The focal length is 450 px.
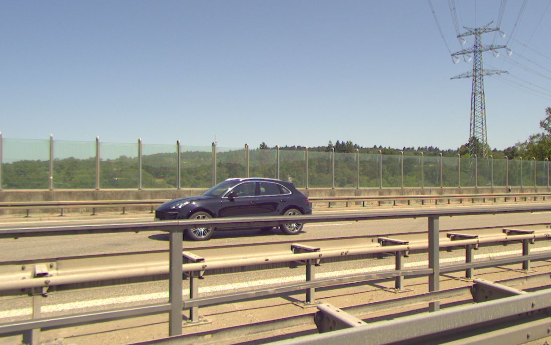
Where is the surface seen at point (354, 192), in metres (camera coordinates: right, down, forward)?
(4.95, 1.21, 27.97)

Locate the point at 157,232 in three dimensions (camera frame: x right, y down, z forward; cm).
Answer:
(-352, 170, 1357)

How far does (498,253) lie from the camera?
8.90 metres

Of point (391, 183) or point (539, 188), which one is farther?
point (539, 188)

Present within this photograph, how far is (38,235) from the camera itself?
1269 cm

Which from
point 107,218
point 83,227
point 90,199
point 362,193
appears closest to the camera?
point 83,227

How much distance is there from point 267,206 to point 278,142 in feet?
46.6

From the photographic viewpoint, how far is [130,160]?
23.0 meters

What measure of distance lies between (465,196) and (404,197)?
6.55 metres

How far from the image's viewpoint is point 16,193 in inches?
805

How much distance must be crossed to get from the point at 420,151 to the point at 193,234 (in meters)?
23.9

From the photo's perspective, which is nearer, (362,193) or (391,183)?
(362,193)

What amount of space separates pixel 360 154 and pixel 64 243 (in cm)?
2195

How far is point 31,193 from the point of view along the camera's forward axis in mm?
20729

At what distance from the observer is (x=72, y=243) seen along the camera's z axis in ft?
36.0

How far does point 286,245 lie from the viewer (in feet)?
33.3

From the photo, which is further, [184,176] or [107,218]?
[184,176]

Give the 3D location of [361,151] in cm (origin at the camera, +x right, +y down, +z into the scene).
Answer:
(572, -135, 2988)

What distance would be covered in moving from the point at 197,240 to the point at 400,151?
76.3 feet

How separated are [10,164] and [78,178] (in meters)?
2.83

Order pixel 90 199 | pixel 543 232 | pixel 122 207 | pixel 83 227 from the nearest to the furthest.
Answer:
pixel 543 232, pixel 83 227, pixel 90 199, pixel 122 207

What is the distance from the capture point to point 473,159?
3559 cm

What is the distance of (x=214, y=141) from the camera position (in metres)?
25.3
